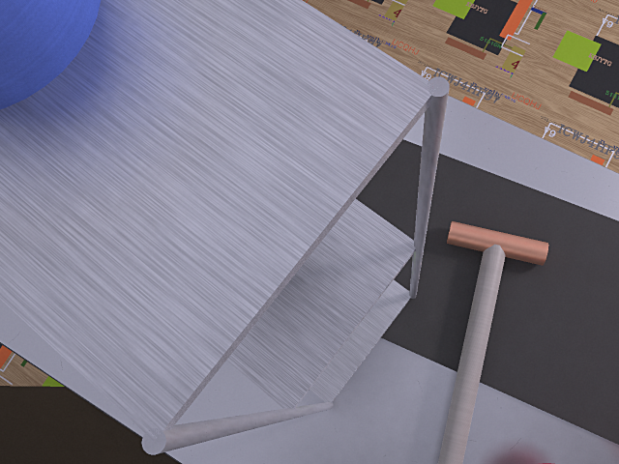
<question>Camera distance of the hammer at column 480, row 323?
(a) 198 mm
(b) 354 mm
(c) 632 mm
(d) 1128 mm</question>
<answer>c</answer>
<question>How far does point column 50, row 306 lie from the point of view of this shot?
(a) 212 mm
(b) 116 mm</question>
<answer>a</answer>
<question>Need depth of point column 396, row 48 from the camera.
(a) 3473 mm
(b) 4934 mm
(c) 1721 mm
(d) 2445 mm</question>
<answer>c</answer>
<question>whats closer to the camera point column 356, row 21 or point column 482, row 300
(a) point column 356, row 21
(b) point column 482, row 300</question>
<answer>b</answer>
<question>depth of point column 532, row 42 relative to point column 322, row 141, how much more
(a) 935 mm
(b) 603 mm
(c) 1449 mm
(d) 2246 mm</question>
<answer>c</answer>
